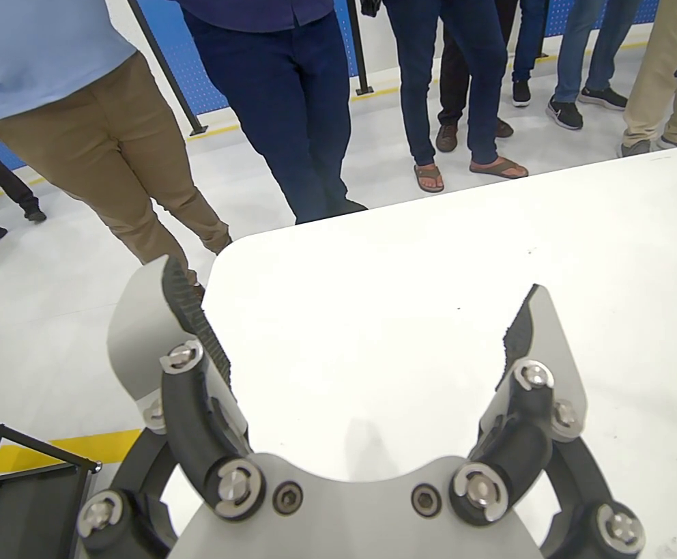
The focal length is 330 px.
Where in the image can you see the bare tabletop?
(544, 258)

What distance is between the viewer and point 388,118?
2.20 metres

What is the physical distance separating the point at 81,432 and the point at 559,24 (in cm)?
379.7

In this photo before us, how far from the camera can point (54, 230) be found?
216.2 cm

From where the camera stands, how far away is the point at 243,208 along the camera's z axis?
5.979 feet

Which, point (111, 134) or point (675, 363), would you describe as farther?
point (111, 134)

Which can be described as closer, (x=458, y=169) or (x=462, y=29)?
(x=462, y=29)

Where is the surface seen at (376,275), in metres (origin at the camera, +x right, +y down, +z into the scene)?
(0.044, -0.005, 0.376)

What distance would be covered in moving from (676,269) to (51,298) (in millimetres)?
2298

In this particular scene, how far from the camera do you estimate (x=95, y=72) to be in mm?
694

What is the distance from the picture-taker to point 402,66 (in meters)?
1.27

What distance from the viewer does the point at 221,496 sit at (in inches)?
2.28

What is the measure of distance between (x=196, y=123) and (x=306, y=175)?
6.616 feet

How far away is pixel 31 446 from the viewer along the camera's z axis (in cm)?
88.7

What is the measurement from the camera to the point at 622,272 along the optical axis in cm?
30.7

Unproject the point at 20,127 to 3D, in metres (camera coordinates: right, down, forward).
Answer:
(-0.684, -0.324, 0.673)

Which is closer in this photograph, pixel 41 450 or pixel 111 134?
pixel 111 134

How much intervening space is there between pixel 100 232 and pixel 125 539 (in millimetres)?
2424
